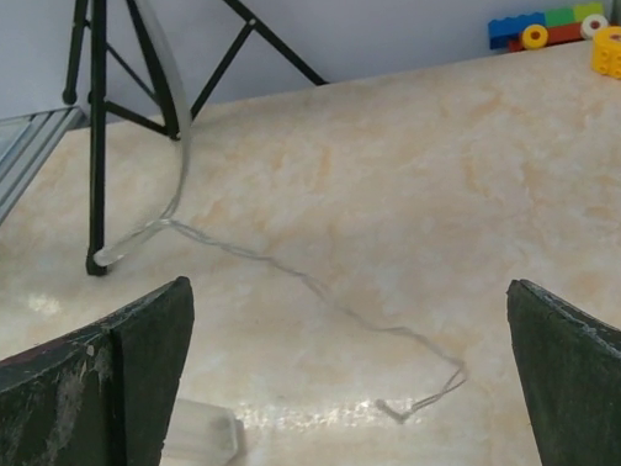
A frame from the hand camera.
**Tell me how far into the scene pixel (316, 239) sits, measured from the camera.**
approx. 47.0 cm

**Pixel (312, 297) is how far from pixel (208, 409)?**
approx. 11.2 cm

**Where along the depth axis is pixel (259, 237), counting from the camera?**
approx. 49.3 cm

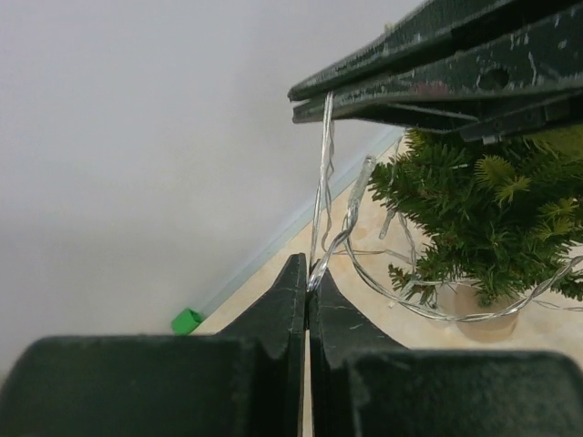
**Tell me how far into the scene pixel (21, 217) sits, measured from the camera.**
approx. 44.1 cm

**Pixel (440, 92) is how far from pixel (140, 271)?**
approx. 54.1 cm

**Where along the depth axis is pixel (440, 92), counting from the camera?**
approx. 13.2 cm

